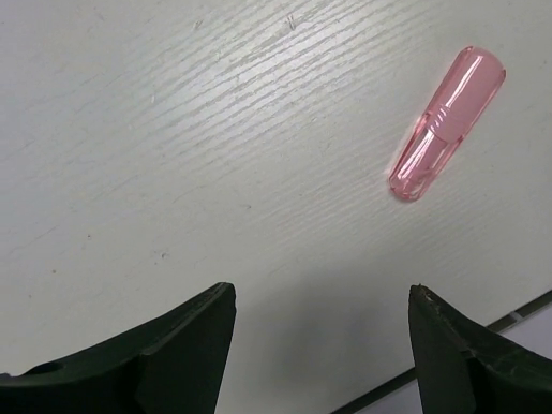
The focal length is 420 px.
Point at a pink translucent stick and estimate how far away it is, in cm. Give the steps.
Pixel: (475, 76)
Opposite edges: (401, 199), (489, 53)
Size in the image = √((489 - 401)² + (199 - 53)²) = 170 px
Physical size ≈ 8.8 cm
Depth = focal length · physical size / size in the image = 420 · 8.8 / 170 = 21.7 cm
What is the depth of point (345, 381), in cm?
25.6
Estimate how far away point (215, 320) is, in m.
0.13
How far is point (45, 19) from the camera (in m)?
0.21
